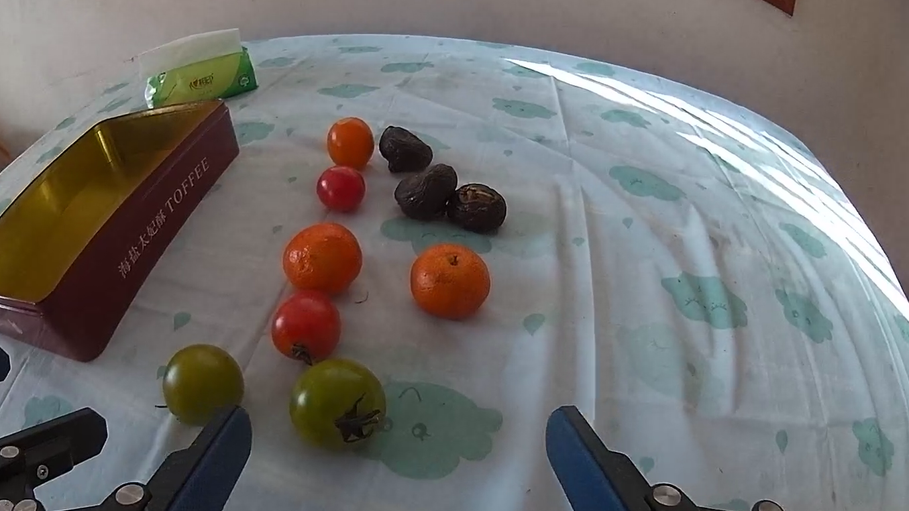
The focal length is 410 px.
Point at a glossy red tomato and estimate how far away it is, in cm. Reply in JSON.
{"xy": [341, 186], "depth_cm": 24.7}
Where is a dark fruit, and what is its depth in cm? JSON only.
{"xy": [423, 196], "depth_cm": 23.8}
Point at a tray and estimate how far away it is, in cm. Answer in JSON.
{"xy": [129, 196], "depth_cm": 20.6}
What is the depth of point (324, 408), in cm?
14.3
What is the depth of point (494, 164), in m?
0.30
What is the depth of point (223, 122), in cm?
29.8
